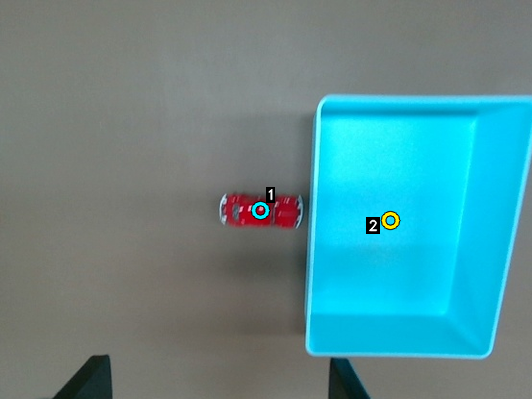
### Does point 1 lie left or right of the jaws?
right

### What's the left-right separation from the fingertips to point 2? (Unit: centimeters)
right 21.9

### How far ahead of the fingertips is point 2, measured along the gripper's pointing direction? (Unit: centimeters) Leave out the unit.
37.5

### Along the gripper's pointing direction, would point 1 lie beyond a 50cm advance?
no

